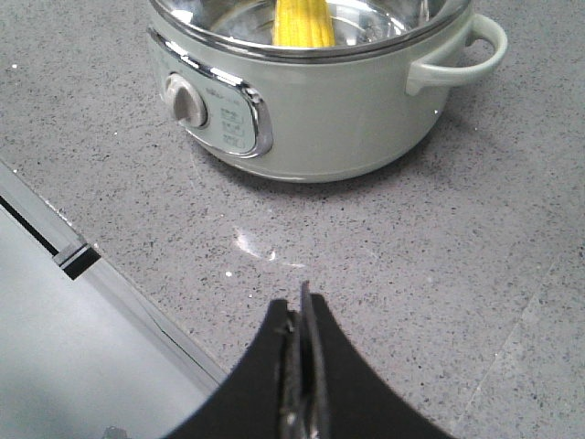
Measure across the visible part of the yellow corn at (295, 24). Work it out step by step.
Actual span ≈ 4.7 cm
Endpoints: (273, 24), (332, 24)
Span in pixels = 332 − 273 = 59 px
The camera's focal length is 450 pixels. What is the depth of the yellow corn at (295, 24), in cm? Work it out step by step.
Distance from the camera = focal length × actual span ÷ span in pixels = 450 × 4.7 ÷ 59 = 35.8 cm
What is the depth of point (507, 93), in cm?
43.6
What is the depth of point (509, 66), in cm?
46.0
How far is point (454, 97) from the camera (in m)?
0.436
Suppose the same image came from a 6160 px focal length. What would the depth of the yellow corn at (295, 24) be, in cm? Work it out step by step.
Distance from the camera = focal length × actual span ÷ span in pixels = 6160 × 4.7 ÷ 59 = 490.7 cm
